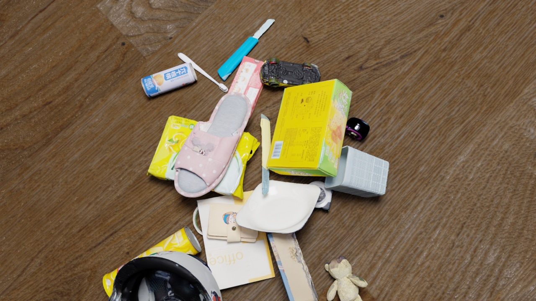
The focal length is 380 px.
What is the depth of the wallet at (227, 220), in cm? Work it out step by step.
Edges: (207, 231), (257, 231)
Physical size ≈ 11.6 cm
Size in the image = 257 - 207 = 50 px
Depth = focal length · physical size / size in the image = 380 · 11.6 / 50 = 88.2 cm
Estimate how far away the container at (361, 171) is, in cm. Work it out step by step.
Edges: (325, 177), (385, 191)
Physical size ≈ 13.7 cm
Size in the image = √((385 - 325)² + (191 - 177)²) = 62 px
Depth = focal length · physical size / size in the image = 380 · 13.7 / 62 = 84.0 cm
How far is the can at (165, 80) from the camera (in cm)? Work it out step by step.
Edges: (143, 89), (195, 71)
Physical size ≈ 14.2 cm
Size in the image = √((195 - 143)² + (89 - 71)²) = 55 px
Depth = focal length · physical size / size in the image = 380 · 14.2 / 55 = 98.1 cm
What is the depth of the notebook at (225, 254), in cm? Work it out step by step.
Edges: (220, 196), (242, 285)
Physical size ≈ 21.1 cm
Size in the image = √((242 - 220)² + (285 - 196)²) = 92 px
Depth = focal length · physical size / size in the image = 380 · 21.1 / 92 = 87.2 cm
